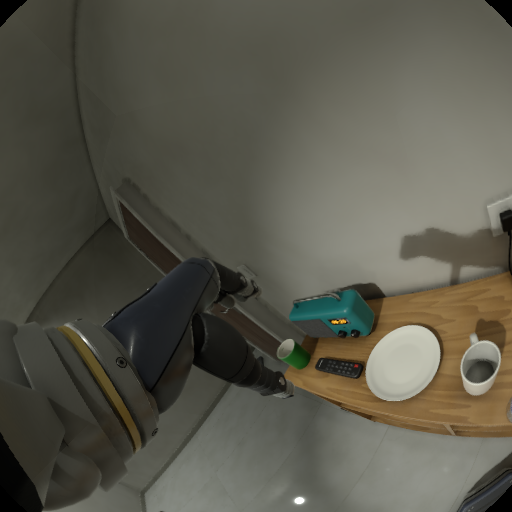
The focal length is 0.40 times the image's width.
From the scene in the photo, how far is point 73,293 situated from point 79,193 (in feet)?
4.039

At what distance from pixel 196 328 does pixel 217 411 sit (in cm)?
278.8

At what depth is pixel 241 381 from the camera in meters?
0.105

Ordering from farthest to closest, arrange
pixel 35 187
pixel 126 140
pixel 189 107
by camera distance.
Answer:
pixel 35 187 > pixel 126 140 > pixel 189 107

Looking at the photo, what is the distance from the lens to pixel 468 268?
0.322m

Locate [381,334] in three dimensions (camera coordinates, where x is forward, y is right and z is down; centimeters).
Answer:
(48.5, 35.7, 22.4)

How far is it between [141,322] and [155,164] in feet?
2.892

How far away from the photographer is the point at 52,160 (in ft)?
2.577

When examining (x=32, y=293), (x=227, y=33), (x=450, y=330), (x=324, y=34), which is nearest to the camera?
(x=324, y=34)

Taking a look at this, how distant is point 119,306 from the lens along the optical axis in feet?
6.554

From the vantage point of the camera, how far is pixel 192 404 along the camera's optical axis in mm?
2059

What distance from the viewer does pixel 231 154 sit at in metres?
0.518

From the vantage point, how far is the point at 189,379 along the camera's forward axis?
2.148 metres

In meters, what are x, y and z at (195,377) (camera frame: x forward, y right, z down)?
(2.189, -0.751, 1.508)

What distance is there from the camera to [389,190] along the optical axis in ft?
1.159

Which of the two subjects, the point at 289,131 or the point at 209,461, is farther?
the point at 209,461

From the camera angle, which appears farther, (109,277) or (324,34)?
(109,277)

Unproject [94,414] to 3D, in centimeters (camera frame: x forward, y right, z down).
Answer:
(3.1, -4.3, 4.2)

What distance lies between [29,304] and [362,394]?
9.838 feet

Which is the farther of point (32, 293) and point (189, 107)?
point (32, 293)

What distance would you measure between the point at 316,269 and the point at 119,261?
2.333m

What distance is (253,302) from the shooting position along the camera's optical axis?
1.230m

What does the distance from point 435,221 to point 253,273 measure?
2.551ft
